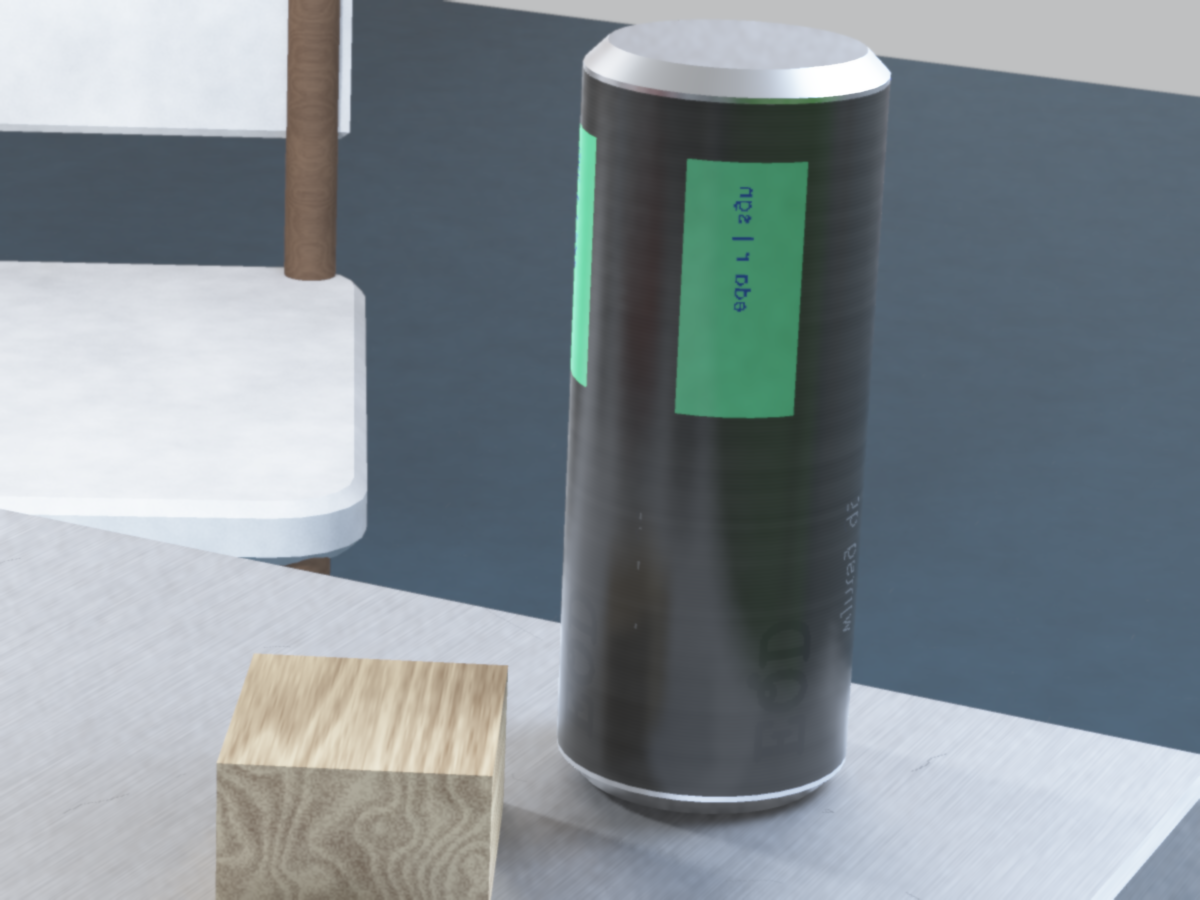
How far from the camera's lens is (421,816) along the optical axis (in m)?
0.573

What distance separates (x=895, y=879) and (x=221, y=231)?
334.5 centimetres

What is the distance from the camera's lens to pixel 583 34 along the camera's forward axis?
5109mm

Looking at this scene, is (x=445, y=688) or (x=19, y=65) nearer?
(x=445, y=688)

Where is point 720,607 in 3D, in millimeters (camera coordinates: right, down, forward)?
(21, 27, 609)

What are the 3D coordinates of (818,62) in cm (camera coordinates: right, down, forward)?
(3.7, -6.5, 59.3)

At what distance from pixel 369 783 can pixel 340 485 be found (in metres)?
0.999

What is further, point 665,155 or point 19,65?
point 19,65

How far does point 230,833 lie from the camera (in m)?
0.575

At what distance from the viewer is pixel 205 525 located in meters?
1.536

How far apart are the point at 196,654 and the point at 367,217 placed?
3.317m

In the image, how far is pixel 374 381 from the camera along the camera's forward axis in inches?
132.28

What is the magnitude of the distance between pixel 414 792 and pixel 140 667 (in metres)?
0.126

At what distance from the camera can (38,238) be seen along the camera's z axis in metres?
3.836

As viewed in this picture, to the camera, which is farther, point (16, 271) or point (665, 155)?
point (16, 271)

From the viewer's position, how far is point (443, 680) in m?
0.610

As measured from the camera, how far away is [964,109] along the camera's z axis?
470.3cm

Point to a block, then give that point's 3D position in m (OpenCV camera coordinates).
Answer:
[362, 780], at (-0.039, 0.054, 0.571)
